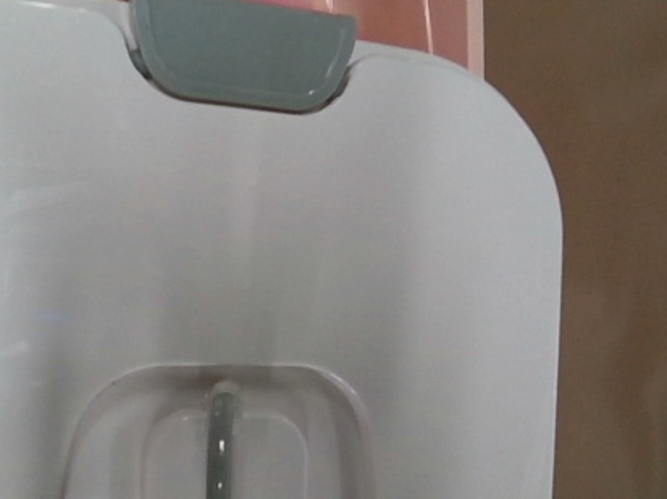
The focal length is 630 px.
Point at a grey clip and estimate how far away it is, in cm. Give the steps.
Pixel: (210, 47)
Edges: (134, 34), (345, 71)
Span in pixels = √((345 − 134)² + (71 − 34)²) = 214 px
Physical span ≈ 6.1 cm
Depth = focal length × physical span ÷ span in pixels = 630 × 6.1 ÷ 214 = 18.0 cm
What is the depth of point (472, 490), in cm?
20.1
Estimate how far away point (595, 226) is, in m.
0.60
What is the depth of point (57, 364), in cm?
18.0
